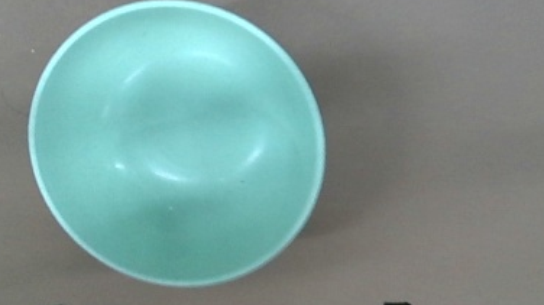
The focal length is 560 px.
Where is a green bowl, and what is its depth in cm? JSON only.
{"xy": [177, 125], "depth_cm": 28.7}
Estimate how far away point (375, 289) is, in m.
0.305
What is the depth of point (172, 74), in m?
0.278
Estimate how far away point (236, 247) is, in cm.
27.4
